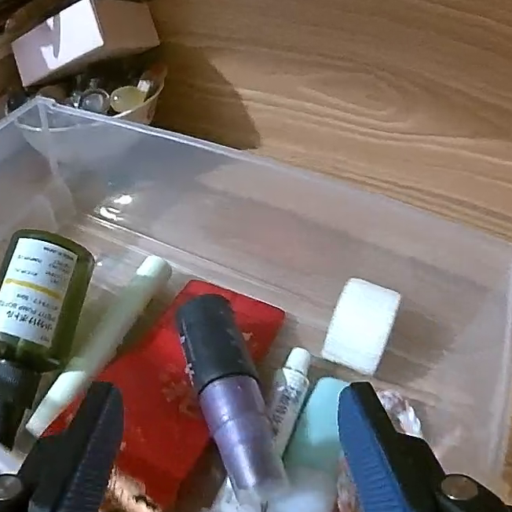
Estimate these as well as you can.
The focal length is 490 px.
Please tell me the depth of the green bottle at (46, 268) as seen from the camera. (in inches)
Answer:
Roughly 8 in
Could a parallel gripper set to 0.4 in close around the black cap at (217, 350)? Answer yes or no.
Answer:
No
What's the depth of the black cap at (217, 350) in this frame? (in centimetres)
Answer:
Roughly 19 cm
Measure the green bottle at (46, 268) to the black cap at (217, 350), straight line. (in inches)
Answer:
Roughly 3 in
